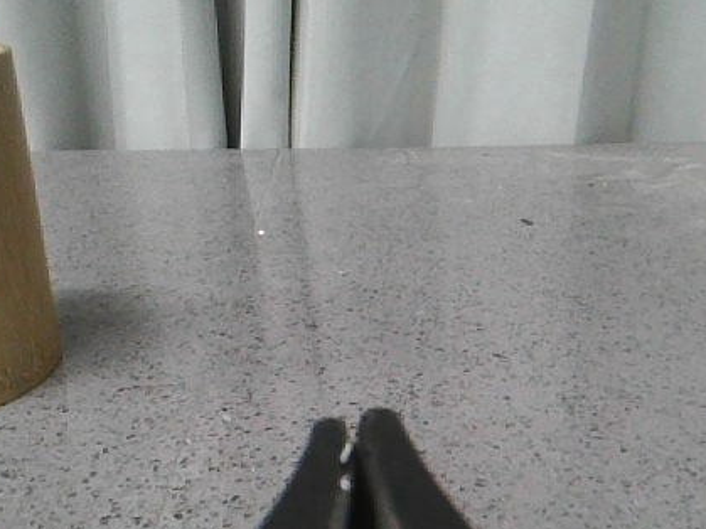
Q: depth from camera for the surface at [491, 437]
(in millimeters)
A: 297 mm
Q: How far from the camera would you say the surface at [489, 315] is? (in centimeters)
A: 38.8 cm
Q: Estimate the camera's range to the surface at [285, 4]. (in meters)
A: 0.644 m
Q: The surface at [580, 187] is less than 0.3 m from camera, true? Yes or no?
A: no
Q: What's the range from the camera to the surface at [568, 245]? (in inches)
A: 18.6 in
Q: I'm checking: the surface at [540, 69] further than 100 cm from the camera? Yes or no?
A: no
